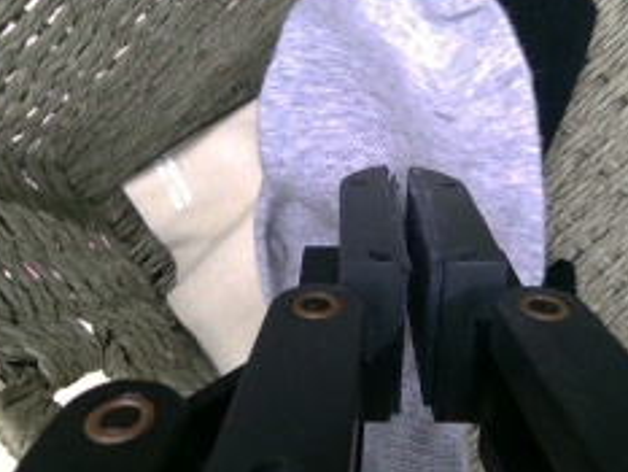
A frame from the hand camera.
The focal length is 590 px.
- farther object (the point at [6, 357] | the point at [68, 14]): The point at [68, 14].
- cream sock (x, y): [203, 241]
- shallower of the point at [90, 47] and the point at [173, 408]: The point at [173, 408].
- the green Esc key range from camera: No green Esc key visible.
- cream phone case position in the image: No cream phone case in this image.
